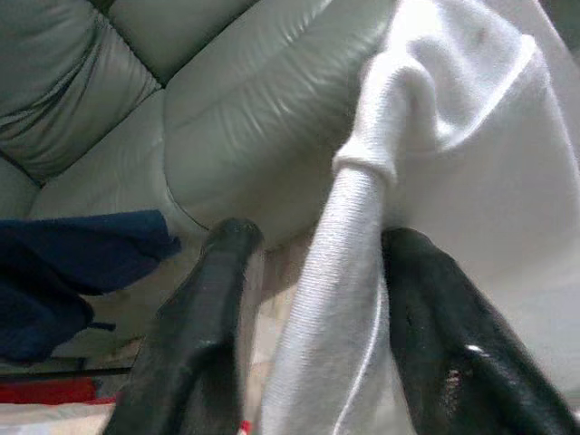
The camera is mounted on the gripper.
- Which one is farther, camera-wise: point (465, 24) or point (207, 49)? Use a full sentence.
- When point (465, 24) and point (207, 49) are compared by camera distance, the farther is point (207, 49).
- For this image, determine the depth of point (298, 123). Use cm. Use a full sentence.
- The distance between the lens and point (298, 123) is 64.1 centimetres.
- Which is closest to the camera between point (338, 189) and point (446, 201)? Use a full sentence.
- Weighing point (338, 189) against point (446, 201) for camera distance, the nearer is point (338, 189).
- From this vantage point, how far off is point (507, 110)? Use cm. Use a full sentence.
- Looking through the camera, point (507, 110) is about 9.2 centimetres away.
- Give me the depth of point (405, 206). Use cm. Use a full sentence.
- Measured from the camera, point (405, 206) is 9.4 centimetres away.
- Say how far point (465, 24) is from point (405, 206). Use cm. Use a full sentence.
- The actual distance between point (465, 24) and point (405, 206) is close to 4.8 centimetres.
